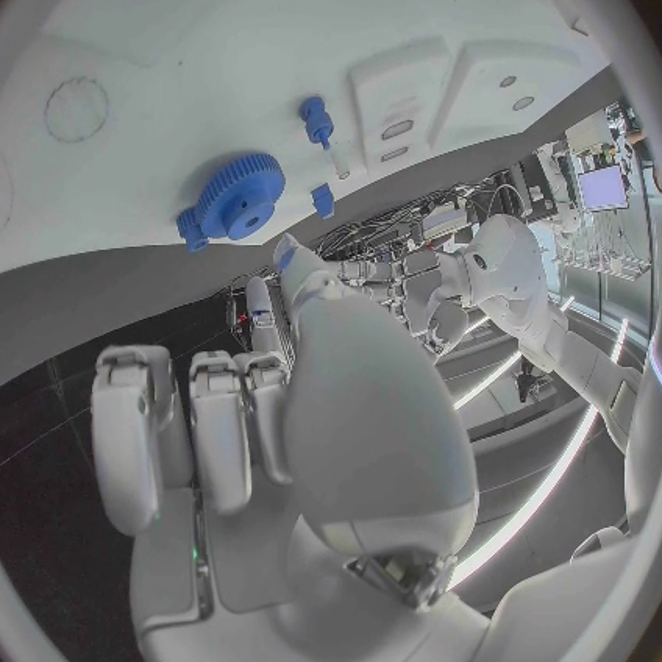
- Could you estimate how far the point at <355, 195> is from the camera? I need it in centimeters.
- 28.0 cm
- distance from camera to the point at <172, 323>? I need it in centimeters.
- 65.2 cm
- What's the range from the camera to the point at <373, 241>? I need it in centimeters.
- 59.8 cm
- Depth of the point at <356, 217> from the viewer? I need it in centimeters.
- 42.7 cm
